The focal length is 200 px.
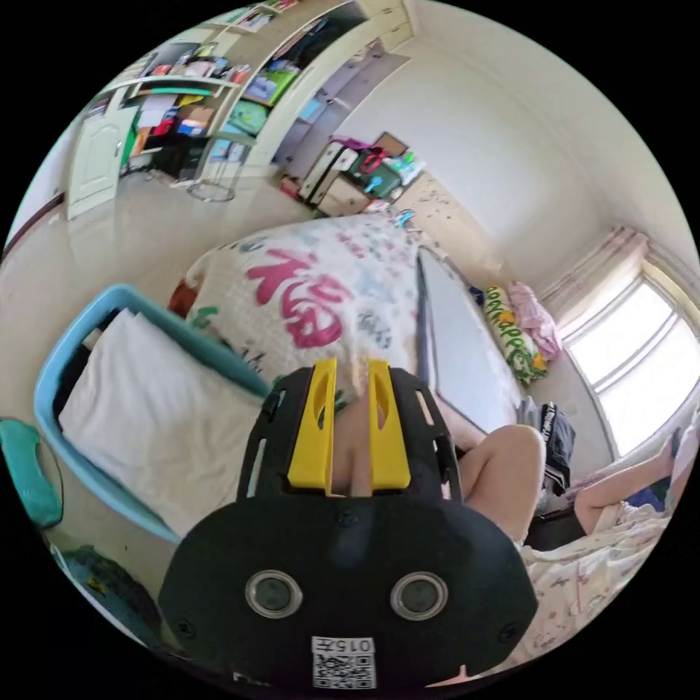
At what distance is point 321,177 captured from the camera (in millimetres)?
1663

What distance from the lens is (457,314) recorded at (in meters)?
0.830

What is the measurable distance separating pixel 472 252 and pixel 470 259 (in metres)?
0.103

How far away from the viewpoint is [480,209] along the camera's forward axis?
1.941 metres

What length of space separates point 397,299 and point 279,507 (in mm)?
478

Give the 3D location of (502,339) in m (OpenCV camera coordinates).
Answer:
(1.402, -0.159, 1.623)

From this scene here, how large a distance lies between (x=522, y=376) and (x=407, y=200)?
7.948 feet

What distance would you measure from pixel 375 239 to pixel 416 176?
2.258 m

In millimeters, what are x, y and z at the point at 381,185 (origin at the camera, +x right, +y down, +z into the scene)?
(317, -1946, 1838)

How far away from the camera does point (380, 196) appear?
6.430 ft

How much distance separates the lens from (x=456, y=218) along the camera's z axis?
2074 millimetres

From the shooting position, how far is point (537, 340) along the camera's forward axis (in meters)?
1.466

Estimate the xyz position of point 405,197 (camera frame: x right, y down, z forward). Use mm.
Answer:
(647, -1973, 2051)

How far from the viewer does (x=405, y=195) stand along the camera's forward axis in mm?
2039

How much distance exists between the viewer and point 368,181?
1807 mm

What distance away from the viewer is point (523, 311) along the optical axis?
1594 mm

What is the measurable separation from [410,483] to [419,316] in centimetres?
50.6
